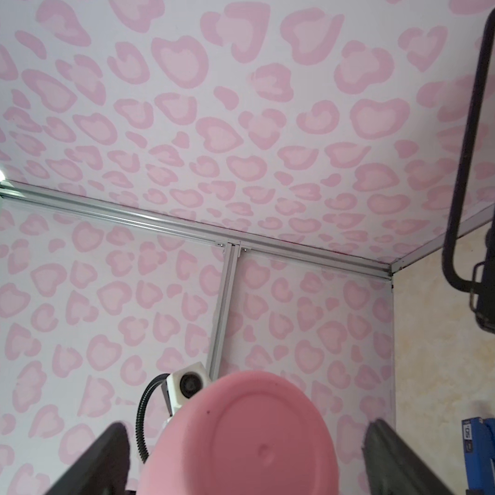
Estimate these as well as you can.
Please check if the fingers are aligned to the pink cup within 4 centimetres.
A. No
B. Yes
B. Yes
